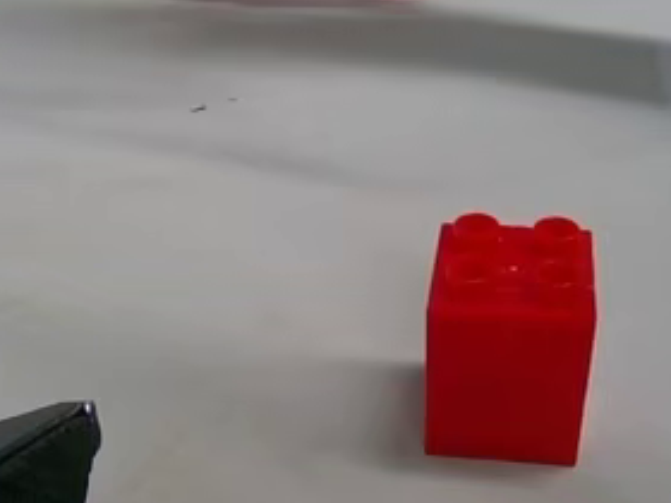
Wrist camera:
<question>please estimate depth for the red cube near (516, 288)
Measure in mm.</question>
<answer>189 mm from the camera.</answer>
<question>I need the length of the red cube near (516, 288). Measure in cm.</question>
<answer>4.9 cm end to end.</answer>
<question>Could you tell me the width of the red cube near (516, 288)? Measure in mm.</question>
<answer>Probably around 32 mm.</answer>
